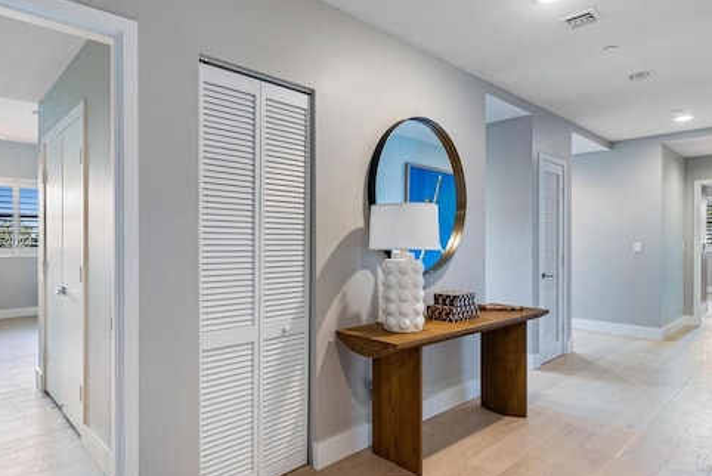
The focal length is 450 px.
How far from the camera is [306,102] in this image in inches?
95.0

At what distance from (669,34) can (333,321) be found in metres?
2.72

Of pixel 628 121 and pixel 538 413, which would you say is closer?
pixel 538 413

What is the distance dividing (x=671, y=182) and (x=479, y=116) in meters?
4.08

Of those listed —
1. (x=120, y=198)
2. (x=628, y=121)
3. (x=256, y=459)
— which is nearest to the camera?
(x=120, y=198)

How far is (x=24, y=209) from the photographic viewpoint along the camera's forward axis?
21.1 ft

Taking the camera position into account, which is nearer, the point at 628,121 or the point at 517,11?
the point at 517,11

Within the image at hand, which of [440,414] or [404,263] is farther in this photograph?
[440,414]

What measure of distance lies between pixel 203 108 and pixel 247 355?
1.17m

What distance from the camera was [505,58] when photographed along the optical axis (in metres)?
3.32

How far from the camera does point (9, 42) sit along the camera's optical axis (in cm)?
242

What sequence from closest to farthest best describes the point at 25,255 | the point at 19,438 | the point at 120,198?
1. the point at 120,198
2. the point at 19,438
3. the point at 25,255

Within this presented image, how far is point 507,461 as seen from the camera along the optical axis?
254 cm

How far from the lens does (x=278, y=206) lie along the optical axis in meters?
2.28

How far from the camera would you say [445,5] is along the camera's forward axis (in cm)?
253

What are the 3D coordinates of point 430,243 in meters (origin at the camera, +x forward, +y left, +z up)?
(2.46, -0.39, -0.03)

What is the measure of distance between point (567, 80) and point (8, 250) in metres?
7.42

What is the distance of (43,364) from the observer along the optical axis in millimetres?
3388

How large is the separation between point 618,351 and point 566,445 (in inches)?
114

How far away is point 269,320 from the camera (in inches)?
88.1

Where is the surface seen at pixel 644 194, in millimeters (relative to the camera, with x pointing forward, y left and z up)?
(5943, -3533, 535)

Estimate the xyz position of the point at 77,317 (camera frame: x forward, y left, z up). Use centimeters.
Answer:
(265, 173, -49)

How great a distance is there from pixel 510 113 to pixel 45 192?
4085 mm
